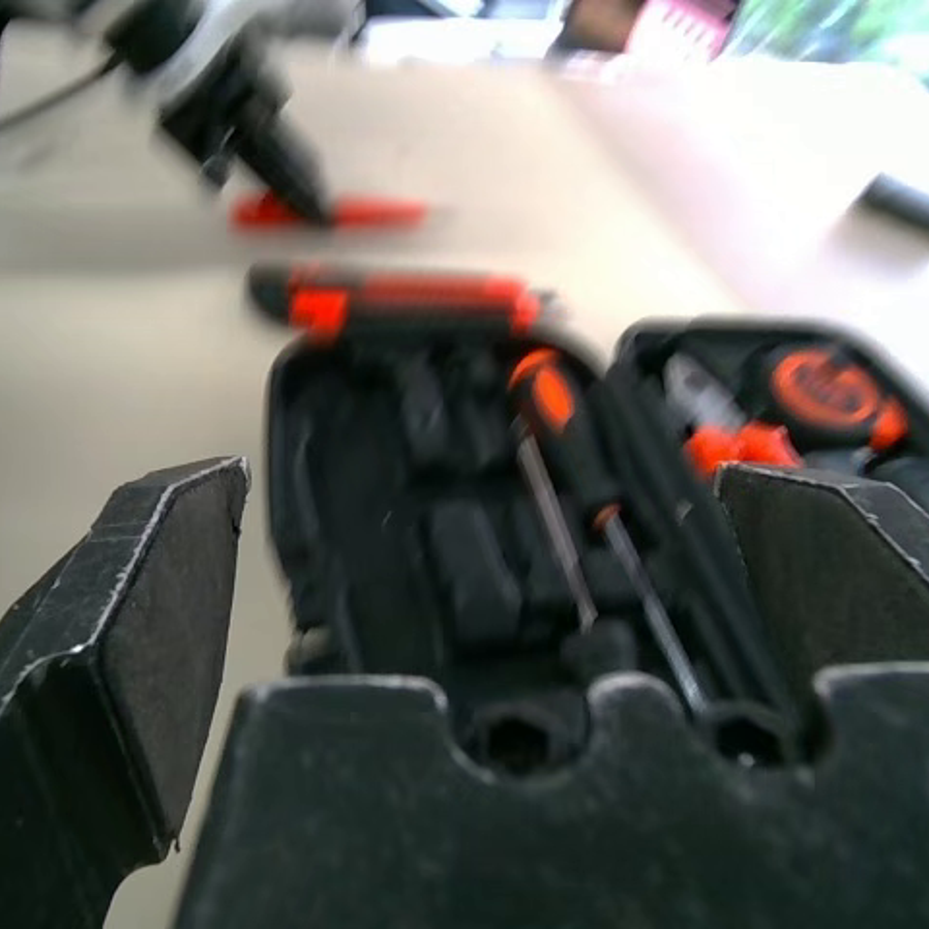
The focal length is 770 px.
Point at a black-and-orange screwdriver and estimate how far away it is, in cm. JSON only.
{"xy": [333, 300], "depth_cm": 34.1}
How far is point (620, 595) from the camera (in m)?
0.250
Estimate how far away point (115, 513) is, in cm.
7.4
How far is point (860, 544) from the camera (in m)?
0.072
